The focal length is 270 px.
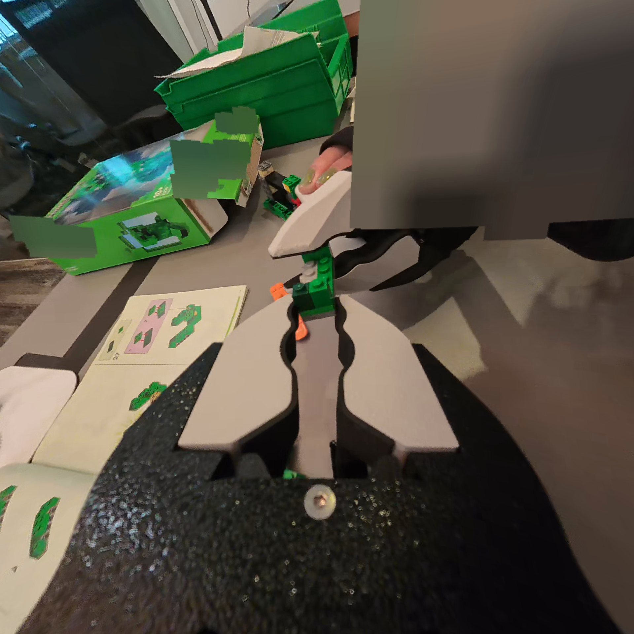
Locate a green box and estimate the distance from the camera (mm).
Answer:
[137,226], 353 mm

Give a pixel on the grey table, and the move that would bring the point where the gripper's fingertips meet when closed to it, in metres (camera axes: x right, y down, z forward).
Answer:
[528,403], offset (0.137, 0.065, 0.028)

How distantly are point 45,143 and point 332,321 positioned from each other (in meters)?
3.659

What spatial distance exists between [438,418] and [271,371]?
4.9cm

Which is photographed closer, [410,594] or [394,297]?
[410,594]

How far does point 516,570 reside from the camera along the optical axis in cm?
4.2

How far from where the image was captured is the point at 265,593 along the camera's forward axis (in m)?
0.040

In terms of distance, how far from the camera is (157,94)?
102.9 cm

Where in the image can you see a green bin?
(261, 86)

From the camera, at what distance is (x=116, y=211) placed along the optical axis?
1.108 ft

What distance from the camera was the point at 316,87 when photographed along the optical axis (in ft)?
1.302

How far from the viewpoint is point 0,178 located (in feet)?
6.531

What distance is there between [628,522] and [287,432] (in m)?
0.190

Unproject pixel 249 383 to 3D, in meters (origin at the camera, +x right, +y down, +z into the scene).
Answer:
(-0.020, 0.020, 0.079)

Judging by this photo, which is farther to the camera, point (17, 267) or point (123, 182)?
point (17, 267)

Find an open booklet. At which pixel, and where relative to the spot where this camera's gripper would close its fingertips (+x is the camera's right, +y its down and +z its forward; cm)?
[164,326], offset (-17.6, 1.9, 16.3)

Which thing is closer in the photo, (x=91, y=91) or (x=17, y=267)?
(x=91, y=91)

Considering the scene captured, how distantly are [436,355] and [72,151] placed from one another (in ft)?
12.416

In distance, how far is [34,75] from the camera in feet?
7.703

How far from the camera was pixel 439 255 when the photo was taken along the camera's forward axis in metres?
0.187

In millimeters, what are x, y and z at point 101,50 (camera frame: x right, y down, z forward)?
(-734, -909, 908)
